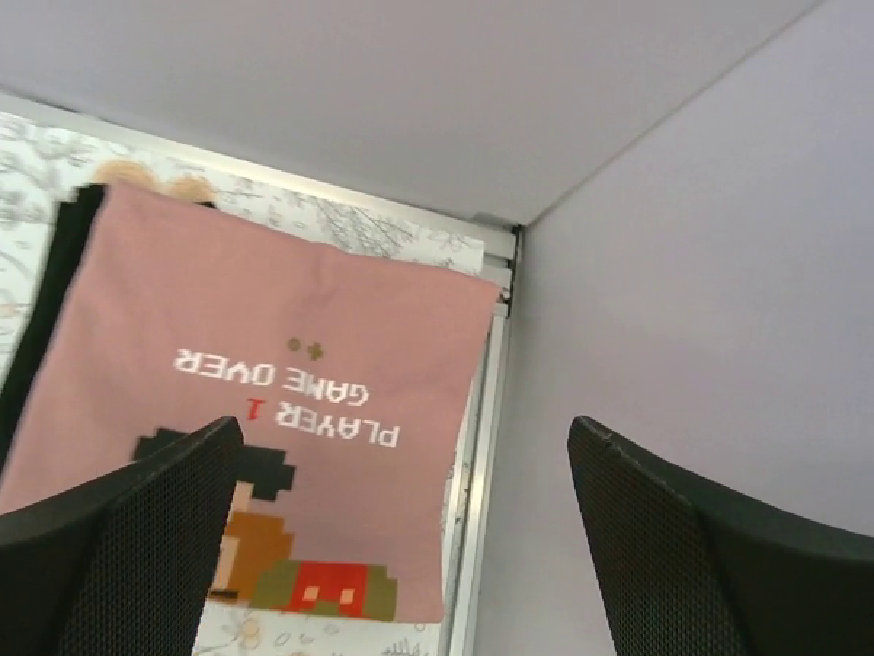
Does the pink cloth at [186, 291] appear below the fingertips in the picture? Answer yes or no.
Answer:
No
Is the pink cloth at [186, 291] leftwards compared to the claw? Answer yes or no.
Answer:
Yes
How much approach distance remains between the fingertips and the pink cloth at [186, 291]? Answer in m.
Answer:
About 0.161 m
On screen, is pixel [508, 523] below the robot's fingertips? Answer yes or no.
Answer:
Yes
